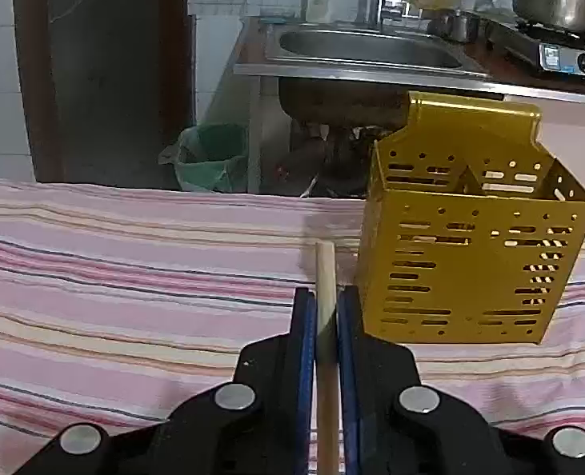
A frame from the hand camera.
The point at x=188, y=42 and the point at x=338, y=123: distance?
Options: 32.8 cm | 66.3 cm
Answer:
66.3 cm
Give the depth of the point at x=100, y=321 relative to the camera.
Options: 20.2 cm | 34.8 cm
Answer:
34.8 cm
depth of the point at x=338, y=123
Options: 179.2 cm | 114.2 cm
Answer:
114.2 cm
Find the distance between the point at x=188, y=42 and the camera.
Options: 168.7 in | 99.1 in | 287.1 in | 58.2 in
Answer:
58.2 in
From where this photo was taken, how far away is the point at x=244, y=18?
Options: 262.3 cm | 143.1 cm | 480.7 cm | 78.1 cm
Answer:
143.1 cm
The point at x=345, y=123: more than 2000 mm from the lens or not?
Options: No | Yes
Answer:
No
